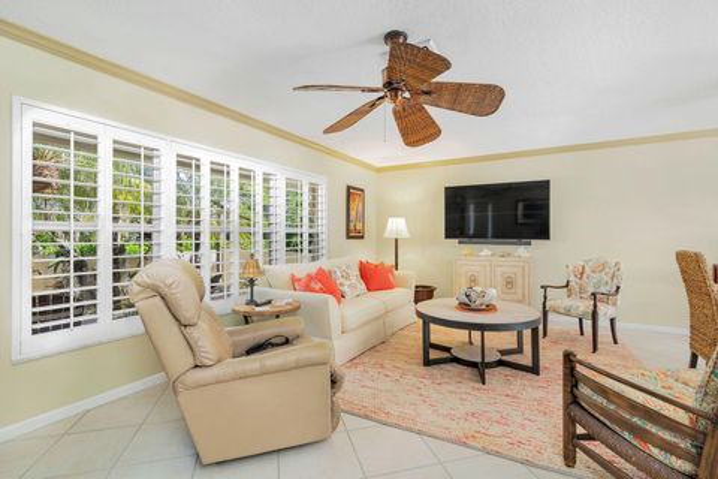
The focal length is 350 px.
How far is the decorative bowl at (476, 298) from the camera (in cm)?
320.8
